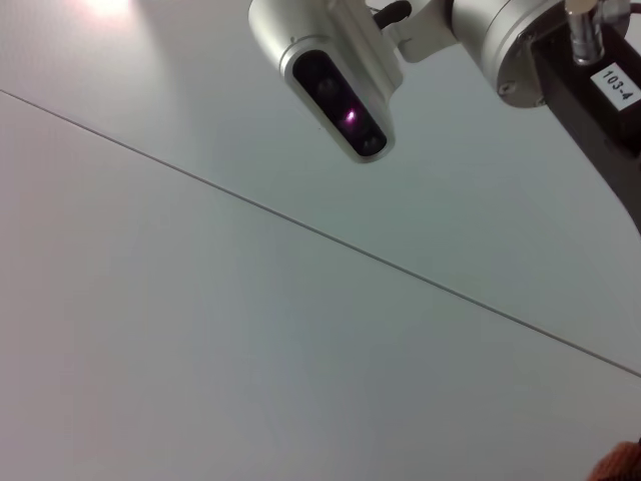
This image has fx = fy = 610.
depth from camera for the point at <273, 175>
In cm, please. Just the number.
61.2
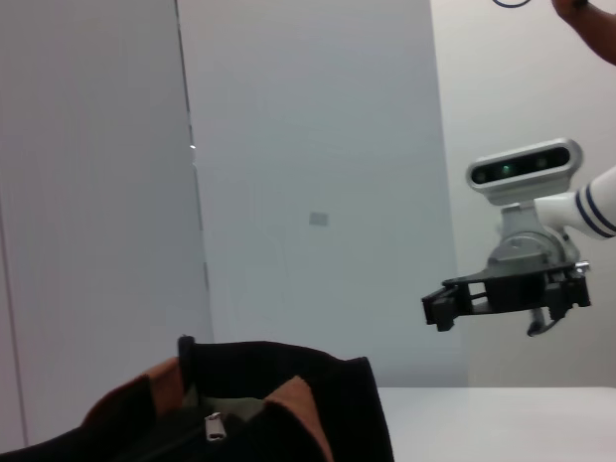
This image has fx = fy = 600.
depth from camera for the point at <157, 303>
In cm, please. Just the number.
75.5
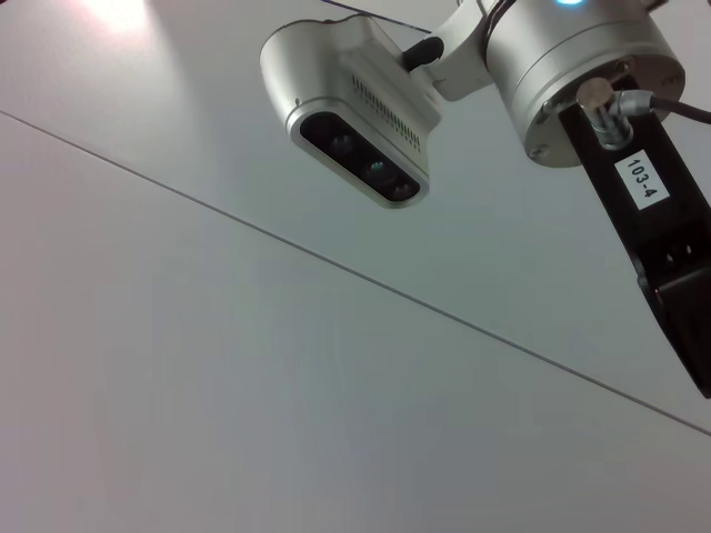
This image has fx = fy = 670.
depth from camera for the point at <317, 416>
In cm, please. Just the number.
50.7
